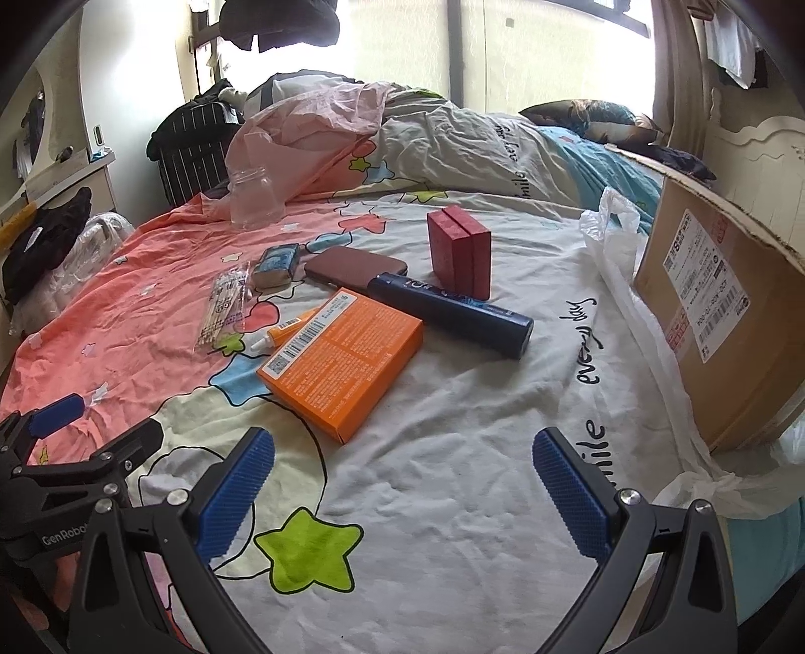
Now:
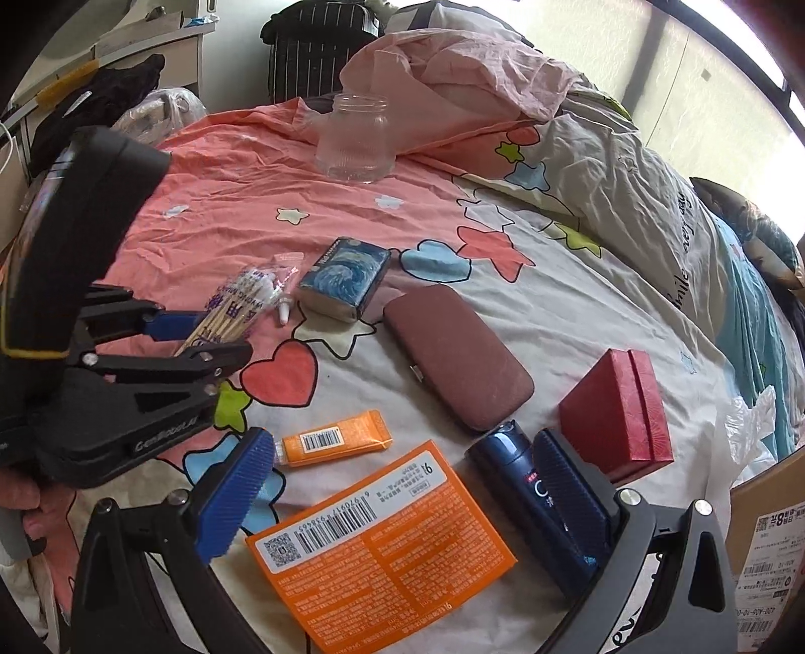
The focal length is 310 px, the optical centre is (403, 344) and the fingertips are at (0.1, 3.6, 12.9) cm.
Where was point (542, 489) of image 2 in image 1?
[417, 284]
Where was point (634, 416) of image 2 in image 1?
[459, 235]
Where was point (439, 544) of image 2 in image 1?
[366, 324]
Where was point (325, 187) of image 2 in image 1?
[246, 235]
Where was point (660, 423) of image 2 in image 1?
[478, 228]
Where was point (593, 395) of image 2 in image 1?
[437, 244]
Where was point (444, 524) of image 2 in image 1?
[364, 314]
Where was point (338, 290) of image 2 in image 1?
[274, 266]
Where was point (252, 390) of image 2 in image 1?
[243, 330]
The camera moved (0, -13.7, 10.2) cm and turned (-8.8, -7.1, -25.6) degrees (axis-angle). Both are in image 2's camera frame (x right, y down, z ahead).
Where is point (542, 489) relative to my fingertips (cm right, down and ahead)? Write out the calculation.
In image 1: (417, 284)
Lens distortion: too large to triangulate
Depth by eye ≈ 12.9 cm
Right of the camera ≈ 6.8 cm
Down from the camera ≈ 7.1 cm
From the fingertips = (right, down, depth) - fingertips = (6.8, 7.1, 12.9) - (0.1, 3.6, 12.9) = (6.7, 3.5, 0.0) cm
Between the fingers? no
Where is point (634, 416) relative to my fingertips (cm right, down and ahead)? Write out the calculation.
In image 1: (459, 235)
Lens distortion: too large to triangulate
Depth by eye ≈ 12.1 cm
Right of the camera ≈ 11.7 cm
Down from the camera ≈ 3.6 cm
From the fingertips = (right, down, depth) - fingertips = (11.7, 3.6, 12.1) - (0.1, 3.6, 12.9) = (11.6, 0.0, -0.8) cm
Between the fingers? no
